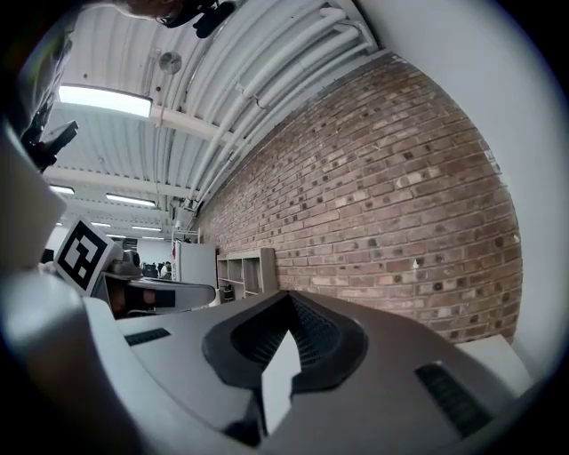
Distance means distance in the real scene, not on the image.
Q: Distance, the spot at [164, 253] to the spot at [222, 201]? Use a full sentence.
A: As the crow flies, the spot at [164, 253] to the spot at [222, 201] is 4.83 m.
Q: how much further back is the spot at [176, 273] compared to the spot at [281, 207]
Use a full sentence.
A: In this image, the spot at [176, 273] is behind the spot at [281, 207] by roughly 0.36 m.
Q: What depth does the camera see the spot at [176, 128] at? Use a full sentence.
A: The spot at [176, 128] lies at roughly 1.06 m from the camera.
